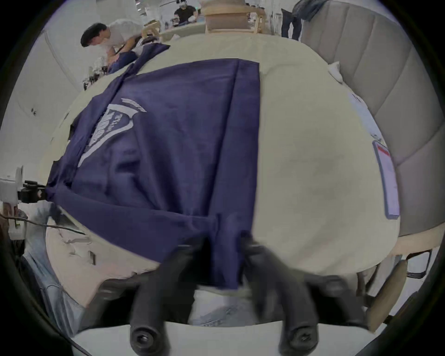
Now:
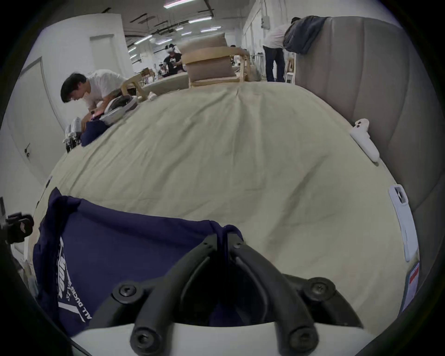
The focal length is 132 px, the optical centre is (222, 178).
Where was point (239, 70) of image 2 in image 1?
[254, 25]
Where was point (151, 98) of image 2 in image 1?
[175, 38]
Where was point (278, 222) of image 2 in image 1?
[266, 70]
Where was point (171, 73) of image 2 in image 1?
[181, 24]
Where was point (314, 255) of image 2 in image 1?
[284, 80]
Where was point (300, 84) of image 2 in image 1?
[303, 41]
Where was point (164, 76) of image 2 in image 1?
[175, 26]
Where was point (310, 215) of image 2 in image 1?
[282, 72]
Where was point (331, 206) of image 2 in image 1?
[294, 74]
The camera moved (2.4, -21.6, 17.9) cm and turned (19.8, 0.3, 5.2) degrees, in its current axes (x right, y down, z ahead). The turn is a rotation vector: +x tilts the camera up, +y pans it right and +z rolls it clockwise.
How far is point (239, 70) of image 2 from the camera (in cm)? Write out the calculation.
Same point in image 1: (254, 25)
Lens distortion: too large to triangulate
Depth by eye: about 84.0 cm
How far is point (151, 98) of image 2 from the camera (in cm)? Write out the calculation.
Same point in image 1: (175, 38)
Lens distortion: too large to triangulate
Depth by eye: about 57.9 cm
